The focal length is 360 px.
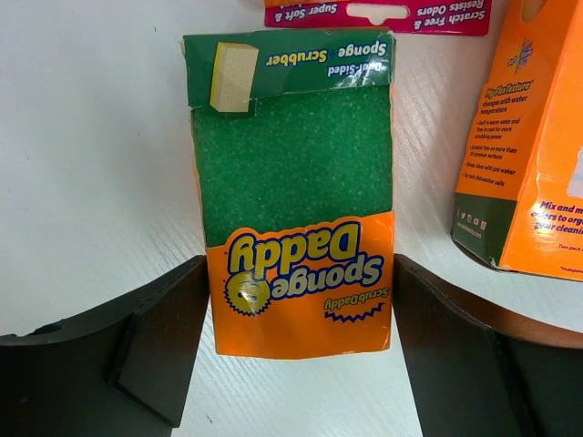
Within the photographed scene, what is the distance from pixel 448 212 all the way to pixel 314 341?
0.096 m

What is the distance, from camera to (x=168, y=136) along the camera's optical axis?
16.9 cm

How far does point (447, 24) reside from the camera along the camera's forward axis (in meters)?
0.161

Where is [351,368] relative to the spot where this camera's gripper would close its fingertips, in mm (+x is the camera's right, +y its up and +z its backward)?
(29, -63, -45)

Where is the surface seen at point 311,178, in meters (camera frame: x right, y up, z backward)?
(0.005, 0.014, -0.126)

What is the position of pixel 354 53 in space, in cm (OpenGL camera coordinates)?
(1.9, 5.5, -11.7)

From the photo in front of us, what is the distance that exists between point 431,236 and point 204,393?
0.490ft

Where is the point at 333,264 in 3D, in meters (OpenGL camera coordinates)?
(0.014, -0.017, -0.131)

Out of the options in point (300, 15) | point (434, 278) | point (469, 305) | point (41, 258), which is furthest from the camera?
point (41, 258)

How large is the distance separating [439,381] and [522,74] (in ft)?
0.389

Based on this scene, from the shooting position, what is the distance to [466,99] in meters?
0.168

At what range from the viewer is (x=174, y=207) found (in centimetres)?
17.6

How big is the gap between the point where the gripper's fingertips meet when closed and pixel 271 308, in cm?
2.4

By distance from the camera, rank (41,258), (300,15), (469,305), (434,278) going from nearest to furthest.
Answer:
(469,305)
(434,278)
(300,15)
(41,258)

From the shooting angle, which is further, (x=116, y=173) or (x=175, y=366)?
(x=116, y=173)

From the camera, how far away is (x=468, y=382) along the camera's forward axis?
0.079 m

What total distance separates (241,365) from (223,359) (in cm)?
1.0

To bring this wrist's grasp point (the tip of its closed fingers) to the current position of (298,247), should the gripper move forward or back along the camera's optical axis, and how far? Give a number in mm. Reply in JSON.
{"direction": "back", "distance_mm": 20}

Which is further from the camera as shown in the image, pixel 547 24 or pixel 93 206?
pixel 93 206

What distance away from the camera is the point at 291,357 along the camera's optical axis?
5.41 inches

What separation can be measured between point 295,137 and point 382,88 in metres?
0.034

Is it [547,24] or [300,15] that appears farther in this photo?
[300,15]

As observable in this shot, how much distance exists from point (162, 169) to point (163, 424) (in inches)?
4.43

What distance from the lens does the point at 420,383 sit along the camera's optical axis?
0.363 feet

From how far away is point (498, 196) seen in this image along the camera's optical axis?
14.0 centimetres

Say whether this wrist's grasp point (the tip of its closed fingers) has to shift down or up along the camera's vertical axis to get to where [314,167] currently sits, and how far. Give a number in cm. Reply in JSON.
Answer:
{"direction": "up", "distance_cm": 3.7}

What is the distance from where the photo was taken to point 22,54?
161mm
